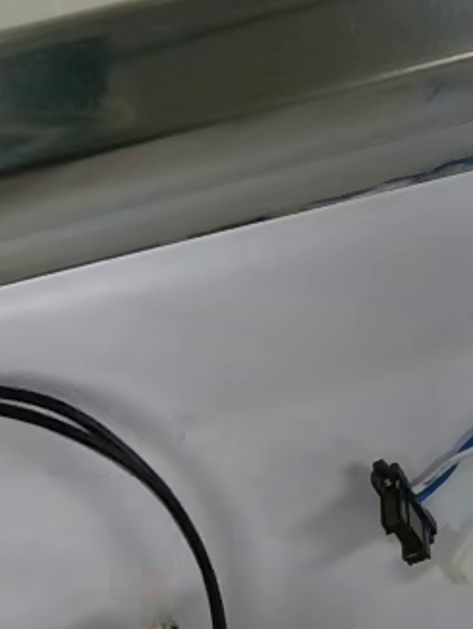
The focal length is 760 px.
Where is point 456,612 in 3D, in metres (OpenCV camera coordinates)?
(0.035, 0.047, 0.118)

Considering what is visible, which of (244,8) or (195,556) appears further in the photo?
(195,556)

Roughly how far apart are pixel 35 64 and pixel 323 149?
34mm

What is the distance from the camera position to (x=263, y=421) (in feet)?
0.351

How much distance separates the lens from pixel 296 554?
0.110m

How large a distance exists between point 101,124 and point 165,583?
0.067m

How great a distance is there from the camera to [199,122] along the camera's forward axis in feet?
0.237

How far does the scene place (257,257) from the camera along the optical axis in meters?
0.104

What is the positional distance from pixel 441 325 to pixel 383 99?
0.138ft

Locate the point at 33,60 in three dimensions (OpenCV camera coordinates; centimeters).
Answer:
(-1.8, -2.2, 6.8)

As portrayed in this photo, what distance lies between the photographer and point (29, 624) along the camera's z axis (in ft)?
0.336

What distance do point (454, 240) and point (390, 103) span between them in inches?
1.38

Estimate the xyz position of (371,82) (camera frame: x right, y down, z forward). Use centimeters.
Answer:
(1.3, -2.2, 7.6)

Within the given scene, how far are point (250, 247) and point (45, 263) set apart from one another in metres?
0.027

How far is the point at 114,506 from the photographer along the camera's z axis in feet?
0.339

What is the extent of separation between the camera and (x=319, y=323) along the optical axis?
0.107m

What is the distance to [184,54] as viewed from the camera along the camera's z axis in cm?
7.1

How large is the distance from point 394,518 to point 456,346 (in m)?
0.026

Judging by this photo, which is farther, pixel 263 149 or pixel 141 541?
pixel 141 541

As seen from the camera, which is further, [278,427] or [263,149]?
[278,427]

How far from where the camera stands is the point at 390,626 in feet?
0.378
